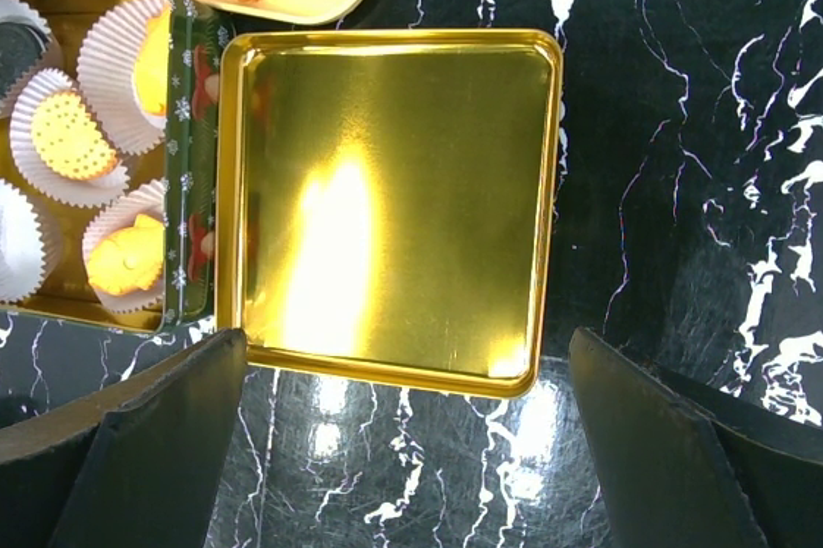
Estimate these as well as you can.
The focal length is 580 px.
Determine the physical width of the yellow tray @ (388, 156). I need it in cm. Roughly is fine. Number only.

17

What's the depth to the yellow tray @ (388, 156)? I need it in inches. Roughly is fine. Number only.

12

